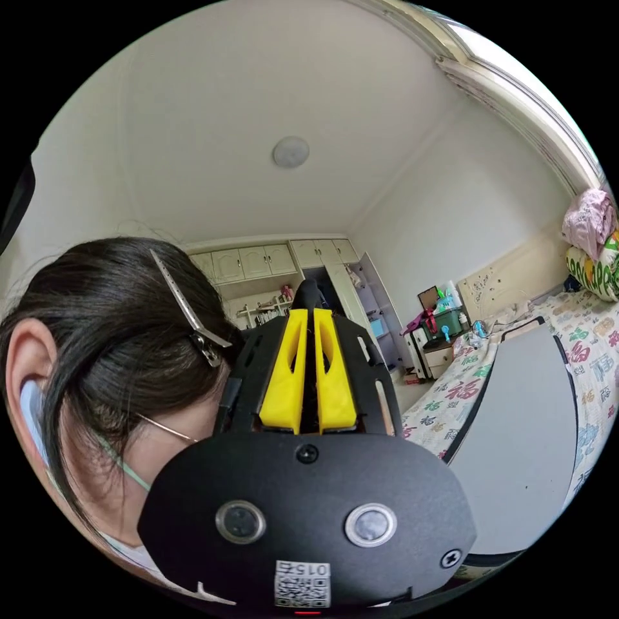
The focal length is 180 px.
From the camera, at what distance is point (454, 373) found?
1188 mm

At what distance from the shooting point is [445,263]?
226.4 cm

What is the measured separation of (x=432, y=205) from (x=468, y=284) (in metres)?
1.342

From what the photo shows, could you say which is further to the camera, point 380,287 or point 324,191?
point 380,287

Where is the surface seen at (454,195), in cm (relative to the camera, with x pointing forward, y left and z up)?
(181.7, -216.2, 173.8)

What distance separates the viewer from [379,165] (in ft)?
7.290

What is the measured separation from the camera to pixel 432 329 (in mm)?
2288

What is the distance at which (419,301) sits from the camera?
2.751 m

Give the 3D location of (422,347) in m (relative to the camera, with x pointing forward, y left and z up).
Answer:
(2.371, -1.695, -0.511)

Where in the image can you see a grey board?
(522,438)

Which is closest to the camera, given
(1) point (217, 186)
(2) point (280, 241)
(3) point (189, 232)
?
(1) point (217, 186)

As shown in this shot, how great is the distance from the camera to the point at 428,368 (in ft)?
7.601

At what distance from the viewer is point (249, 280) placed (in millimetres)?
2890

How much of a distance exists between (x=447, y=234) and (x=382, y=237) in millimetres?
1291

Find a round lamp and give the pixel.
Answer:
(291, 152)

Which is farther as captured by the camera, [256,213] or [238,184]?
[256,213]

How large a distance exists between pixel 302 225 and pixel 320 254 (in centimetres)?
65.5

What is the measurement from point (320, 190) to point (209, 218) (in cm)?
177.6

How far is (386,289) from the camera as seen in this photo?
3.305 meters

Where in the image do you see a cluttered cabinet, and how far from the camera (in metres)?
(440, 358), 1.993 metres
